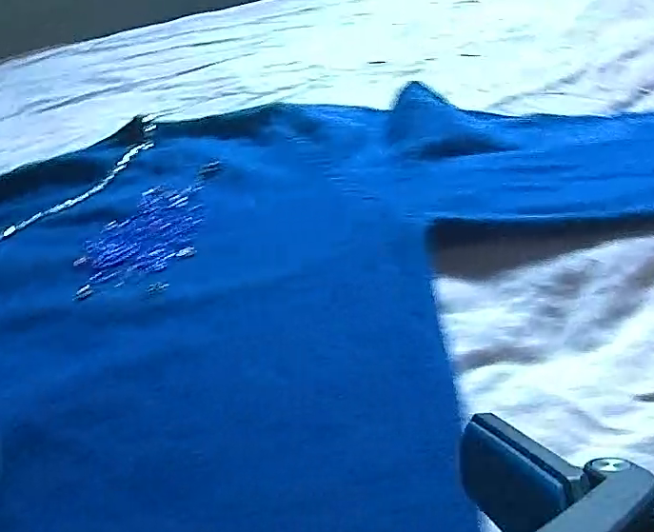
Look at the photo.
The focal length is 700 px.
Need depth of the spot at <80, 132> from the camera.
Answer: 48.6 centimetres
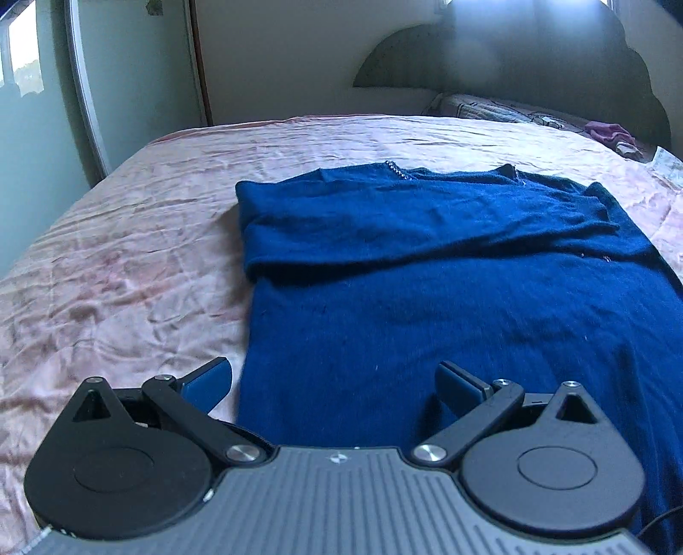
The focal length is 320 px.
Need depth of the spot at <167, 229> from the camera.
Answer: 29.6 centimetres
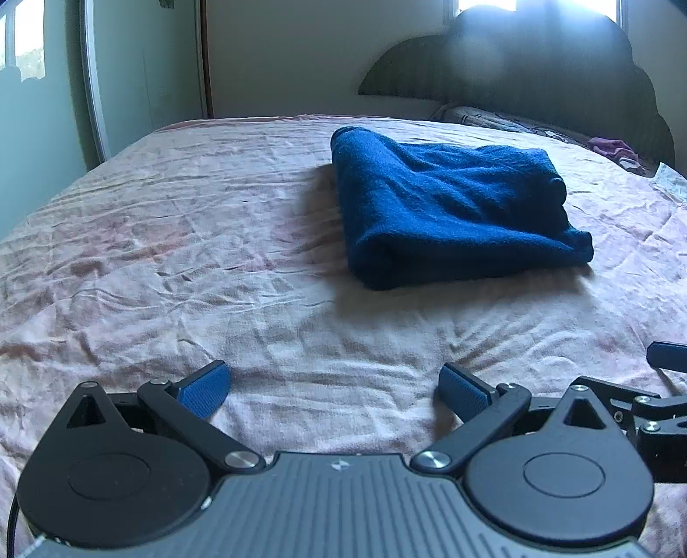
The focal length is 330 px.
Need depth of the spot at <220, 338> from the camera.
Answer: 15.8 centimetres
